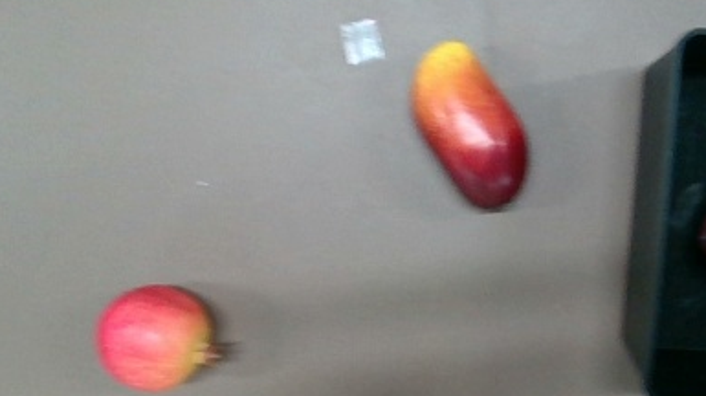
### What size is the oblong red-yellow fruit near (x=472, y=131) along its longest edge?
about 11.6 centimetres

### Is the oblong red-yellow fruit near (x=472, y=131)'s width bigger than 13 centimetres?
no

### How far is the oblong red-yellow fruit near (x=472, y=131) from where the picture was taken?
about 48.0 centimetres

